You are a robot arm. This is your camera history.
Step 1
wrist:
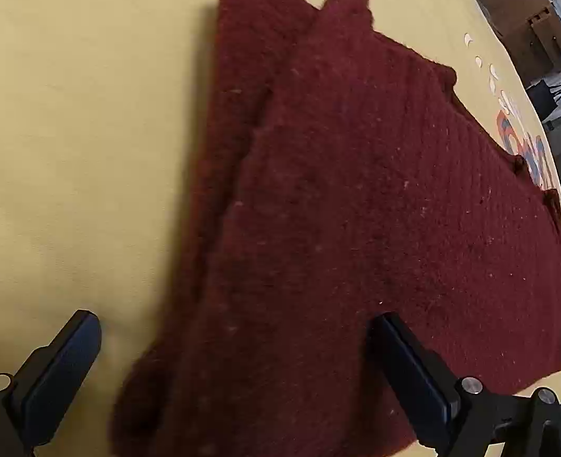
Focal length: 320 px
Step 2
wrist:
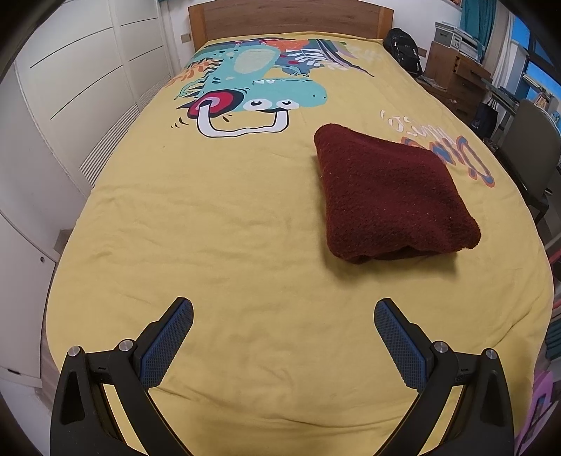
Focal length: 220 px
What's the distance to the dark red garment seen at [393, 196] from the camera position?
27 centimeters
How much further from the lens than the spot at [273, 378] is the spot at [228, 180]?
16 centimeters
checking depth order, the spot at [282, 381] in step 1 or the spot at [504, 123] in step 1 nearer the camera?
the spot at [282, 381] in step 1
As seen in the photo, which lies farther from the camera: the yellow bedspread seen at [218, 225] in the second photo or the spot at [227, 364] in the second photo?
the yellow bedspread seen at [218, 225] in the second photo
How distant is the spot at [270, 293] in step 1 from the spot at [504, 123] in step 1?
42 centimeters
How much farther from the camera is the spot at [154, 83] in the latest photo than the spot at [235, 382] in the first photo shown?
98 centimeters
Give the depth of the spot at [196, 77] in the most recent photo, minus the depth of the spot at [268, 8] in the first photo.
64 centimeters
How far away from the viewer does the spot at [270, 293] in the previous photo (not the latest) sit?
10 centimeters
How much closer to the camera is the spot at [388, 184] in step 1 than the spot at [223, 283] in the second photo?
16 centimeters
